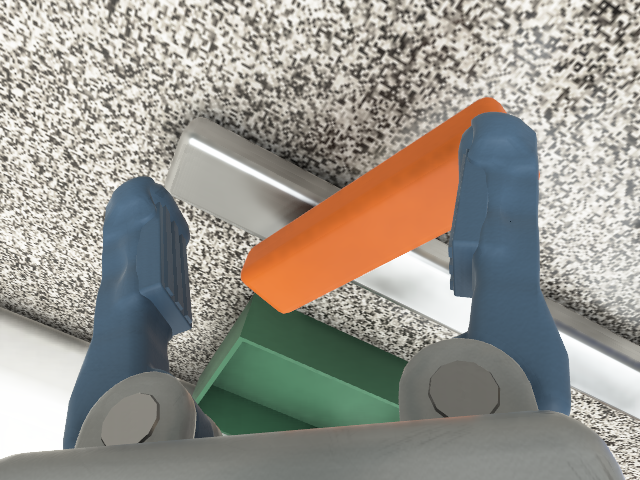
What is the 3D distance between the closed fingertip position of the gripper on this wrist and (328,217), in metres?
0.049

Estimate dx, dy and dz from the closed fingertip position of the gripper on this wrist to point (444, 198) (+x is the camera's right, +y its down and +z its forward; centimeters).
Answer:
(4.3, 0.2, 3.1)

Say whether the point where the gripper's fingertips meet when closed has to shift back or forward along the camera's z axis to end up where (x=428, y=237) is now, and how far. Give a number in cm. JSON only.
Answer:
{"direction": "forward", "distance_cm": 4.3}

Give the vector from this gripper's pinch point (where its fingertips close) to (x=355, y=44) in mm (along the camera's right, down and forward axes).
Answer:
(16, -62, 64)

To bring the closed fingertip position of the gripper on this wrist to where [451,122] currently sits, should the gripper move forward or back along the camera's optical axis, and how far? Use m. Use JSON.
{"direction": "forward", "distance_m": 0.029}

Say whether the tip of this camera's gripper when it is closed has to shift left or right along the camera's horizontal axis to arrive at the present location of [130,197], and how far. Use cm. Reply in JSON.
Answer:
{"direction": "left", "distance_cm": 4.4}

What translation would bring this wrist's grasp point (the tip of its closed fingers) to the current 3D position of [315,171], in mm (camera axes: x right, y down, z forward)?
(0, -18, 105)

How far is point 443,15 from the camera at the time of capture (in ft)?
0.572

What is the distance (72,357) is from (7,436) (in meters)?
0.208

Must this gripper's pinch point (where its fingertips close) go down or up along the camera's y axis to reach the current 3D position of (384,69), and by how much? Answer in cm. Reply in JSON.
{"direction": "up", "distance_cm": 5.4}

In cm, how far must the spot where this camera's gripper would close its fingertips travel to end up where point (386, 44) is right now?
9.2

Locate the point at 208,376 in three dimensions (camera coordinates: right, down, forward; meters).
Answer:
(-0.075, 0.092, 0.315)

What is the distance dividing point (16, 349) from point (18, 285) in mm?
44

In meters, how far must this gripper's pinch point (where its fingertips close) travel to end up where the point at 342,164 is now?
0.103

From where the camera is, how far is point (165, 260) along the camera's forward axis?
102 mm

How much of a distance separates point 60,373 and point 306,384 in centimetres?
17.1

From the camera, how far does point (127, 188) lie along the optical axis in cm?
11.4

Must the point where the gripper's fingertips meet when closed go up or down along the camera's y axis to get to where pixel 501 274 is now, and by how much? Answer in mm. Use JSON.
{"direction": "down", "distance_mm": 22}

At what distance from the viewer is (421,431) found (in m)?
0.047

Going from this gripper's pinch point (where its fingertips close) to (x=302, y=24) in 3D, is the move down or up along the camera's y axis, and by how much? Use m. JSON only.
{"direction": "up", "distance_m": 0.069}
